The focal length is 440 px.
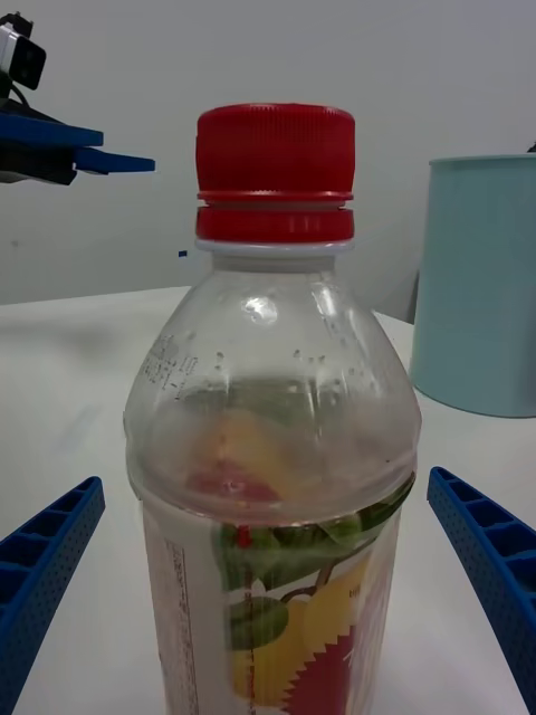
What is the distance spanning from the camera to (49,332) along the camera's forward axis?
0.641m

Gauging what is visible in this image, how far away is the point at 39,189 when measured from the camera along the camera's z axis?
47.30 inches

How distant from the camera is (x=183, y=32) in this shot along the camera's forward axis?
1213 mm

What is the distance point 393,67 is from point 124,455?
5.646 feet

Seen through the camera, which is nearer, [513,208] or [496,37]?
[513,208]

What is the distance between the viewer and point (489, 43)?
1681 millimetres

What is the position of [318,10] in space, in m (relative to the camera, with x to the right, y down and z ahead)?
(0.174, -1.097, 1.355)

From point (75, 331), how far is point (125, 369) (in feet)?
0.607

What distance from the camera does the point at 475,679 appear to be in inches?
7.25

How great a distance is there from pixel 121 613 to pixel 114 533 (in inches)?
2.29

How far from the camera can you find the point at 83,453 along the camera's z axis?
346mm

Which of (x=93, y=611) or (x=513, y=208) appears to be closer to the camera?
(x=93, y=611)

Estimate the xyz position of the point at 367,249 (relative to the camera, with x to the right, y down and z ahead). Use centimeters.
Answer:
(41.3, -43.9, 172.8)

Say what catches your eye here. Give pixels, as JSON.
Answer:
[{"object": "red cap", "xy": [275, 173]}]

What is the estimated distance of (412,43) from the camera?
1533mm

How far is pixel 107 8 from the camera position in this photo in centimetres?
112.0

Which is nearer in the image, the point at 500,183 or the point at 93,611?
the point at 93,611

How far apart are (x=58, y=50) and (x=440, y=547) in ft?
4.561
